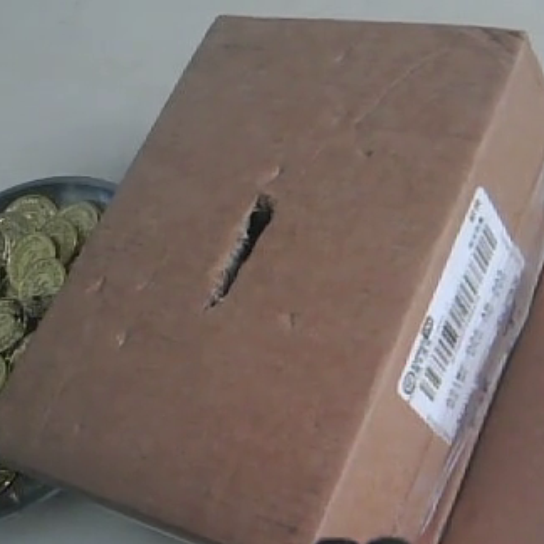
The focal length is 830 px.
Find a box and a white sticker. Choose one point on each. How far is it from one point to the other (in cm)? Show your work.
Box: pixel (262, 365), depth ≈ 25.7 cm
White sticker: pixel (470, 303), depth ≈ 27.7 cm
Difference in the image plane ≈ 7.1 cm
Depth difference = 27.7 − 25.7 = 2.0 cm
Straight-line distance = √(difference in the image plane² + depth difference²) = √(7.1² + 2.0²) = 7.4 cm
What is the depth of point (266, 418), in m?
0.248
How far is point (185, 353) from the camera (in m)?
0.268
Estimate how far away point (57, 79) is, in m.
0.532
